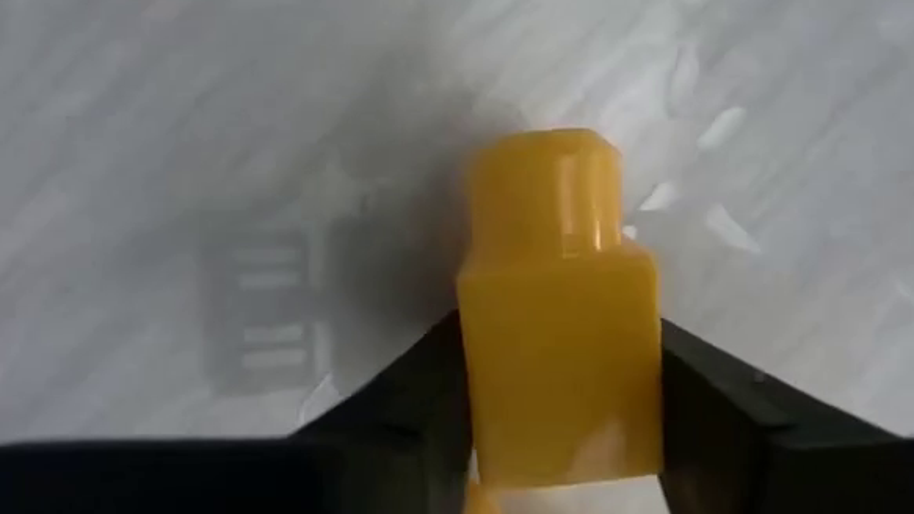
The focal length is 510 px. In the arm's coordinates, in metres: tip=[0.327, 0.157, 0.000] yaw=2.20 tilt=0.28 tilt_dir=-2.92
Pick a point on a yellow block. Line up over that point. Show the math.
Yellow block: at (560, 347)
Spot straight below the gripper: (549, 337)
Error right in the image ≈ -0.004 m
Error up in the image ≈ 0.007 m
Image right, in the arm's axes = (cos(yaw), sin(yaw)) = (cos(2.20), sin(2.20)) = (-0.589, 0.808)
Image up, in the arm's axes = (-sin(yaw), cos(yaw)) = (-0.808, -0.589)
Move = error right * image right + error up * image up = -0.004 * (-0.589, 0.808) + 0.007 * (-0.808, -0.589) = (-0.003, -0.007) m
Target = tip + move = (0.327, 0.157) + (-0.003, -0.007) = (0.324, 0.150) m
Length of the move = sqrt((-0.003)^2 + (-0.007)^2) = 0.008 m
Lined up before moving (within 0.02 m)? 0.008 < 0.02, so yes
